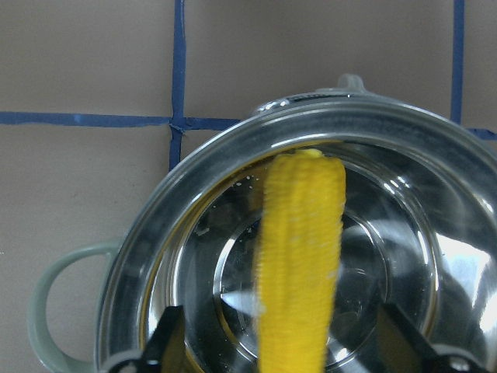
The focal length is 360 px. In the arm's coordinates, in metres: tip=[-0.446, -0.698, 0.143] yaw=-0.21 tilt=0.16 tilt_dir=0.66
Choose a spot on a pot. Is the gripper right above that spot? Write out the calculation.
Pot: pixel (420, 236)
Spot straight below the gripper: (263, 286)
Gap right in the image ≈ 0.117 m
Gap up in the image ≈ 0.021 m
Image right, in the arm's axes = (cos(yaw), sin(yaw)) = (cos(-0.21), sin(-0.21)) = (0.978, -0.208)
Image up, in the arm's axes = (-sin(yaw), cos(yaw)) = (0.208, 0.978)
Move = gap right · image right + gap up · image up = 0.117 · (0.978, -0.208) + 0.021 · (0.208, 0.978) = (0.119, -0.004) m
Target = tip + move = (-0.446, -0.698) + (0.119, -0.004) = (-0.327, -0.702) m
Length of the move = √(0.119² + (-0.004)²) = 0.119 m
Lined up (within 0.02 m)? 0.119 ≥ 0.02, so no
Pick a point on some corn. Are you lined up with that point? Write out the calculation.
Corn: pixel (297, 260)
Spot straight below the gripper: (263, 286)
Gap right in the image ≈ 0.019 m
Gap up in the image ≈ 0.015 m
Image right, in the arm's axes = (cos(yaw), sin(yaw)) = (cos(-0.21), sin(-0.21)) = (0.978, -0.208)
Image up, in the arm's axes = (-sin(yaw), cos(yaw)) = (0.208, 0.978)
Move = gap right · image right + gap up · image up = 0.019 · (0.978, -0.208) + 0.015 · (0.208, 0.978) = (0.022, 0.011) m
Target = tip + move = (-0.446, -0.698) + (0.022, 0.011) = (-0.424, -0.687) m
Length of the move = √(0.022² + 0.011²) = 0.025 m
Lined up (within 0.02 m)? 0.025 ≥ 0.02, so no
